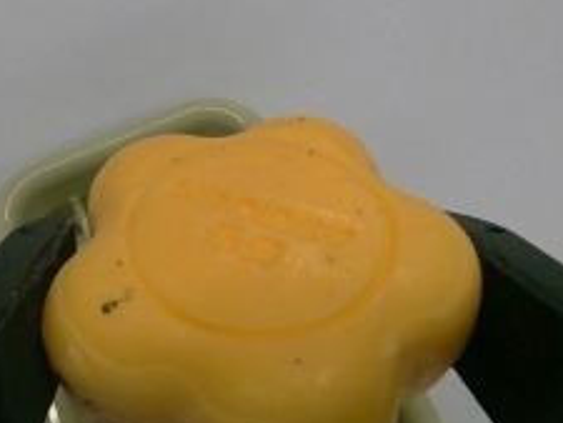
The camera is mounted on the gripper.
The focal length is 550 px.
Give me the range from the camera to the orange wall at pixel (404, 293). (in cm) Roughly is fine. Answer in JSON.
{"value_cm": null}

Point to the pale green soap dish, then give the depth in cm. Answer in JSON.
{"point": [41, 186], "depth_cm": 14}

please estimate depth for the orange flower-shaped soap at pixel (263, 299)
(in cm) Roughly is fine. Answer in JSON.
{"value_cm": 7}

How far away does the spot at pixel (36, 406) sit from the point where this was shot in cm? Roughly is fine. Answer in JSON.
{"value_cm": 7}

